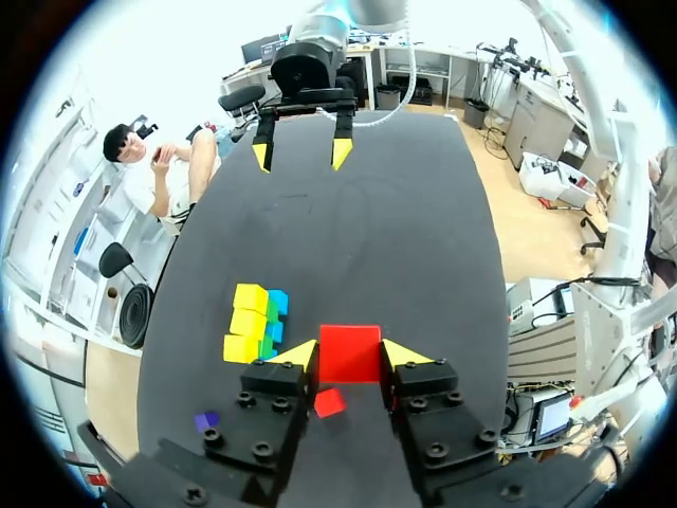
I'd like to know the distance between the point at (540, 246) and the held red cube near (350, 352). 159.5 cm
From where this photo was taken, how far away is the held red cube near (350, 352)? 10.2 cm
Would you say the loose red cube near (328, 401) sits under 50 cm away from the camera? yes
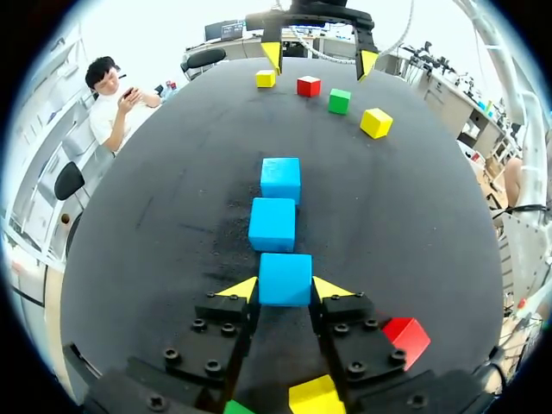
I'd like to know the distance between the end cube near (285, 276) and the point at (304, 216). 6.6 cm
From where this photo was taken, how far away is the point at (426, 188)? 17.1 cm
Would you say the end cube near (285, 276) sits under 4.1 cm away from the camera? no
